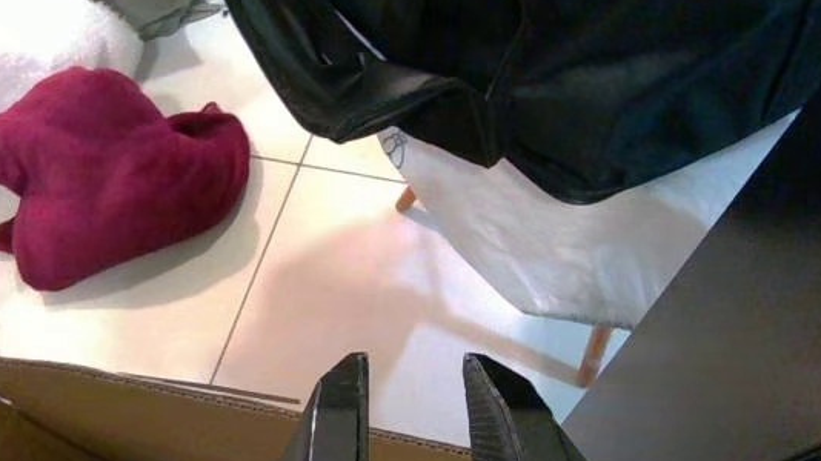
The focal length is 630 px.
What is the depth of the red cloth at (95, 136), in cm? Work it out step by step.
True size ≈ 25.8 cm
Edges: (68, 69), (143, 254)
Apparent size = √((143 - 68)² + (254 - 69)²) = 200 px
Distance = focal length × true size / apparent size = 630 × 25.8 / 200 = 81.3 cm
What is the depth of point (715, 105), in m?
0.375
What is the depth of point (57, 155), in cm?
81.2
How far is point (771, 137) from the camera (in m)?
0.405
